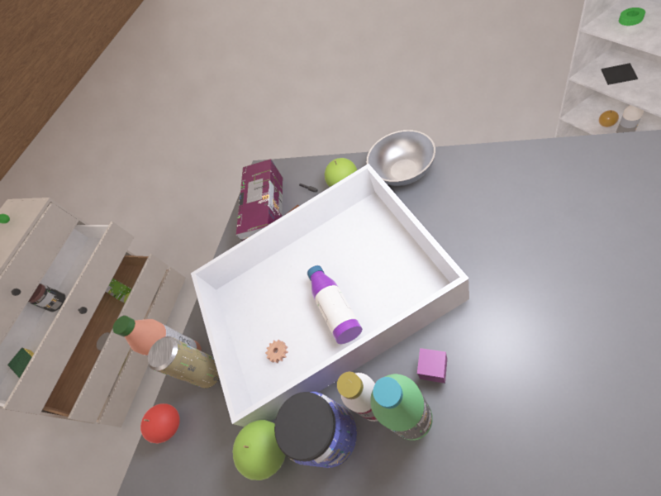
Pixel (439, 386) is how far from the camera? In centimetres, please. Answer in JSON.
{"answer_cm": 55}

Depth of the bottle at (357, 393) from the viewer? In centimetres, please. Answer in JSON.
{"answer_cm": 45}

how far away is the gear at (279, 354) from the camera in this shot
In centimetres, please. Answer in JSON.
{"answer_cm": 64}

From the viewpoint of this shot, is the block at (432, 365) under 99 cm away? Answer in JSON.
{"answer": true}

Pixel (424, 286) nearer to the lens than pixel (301, 482)? Answer in JSON.
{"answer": false}

Depth-wise, pixel (106, 317) or pixel (570, 398): which comes first? Answer in JSON.
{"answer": "pixel (570, 398)"}

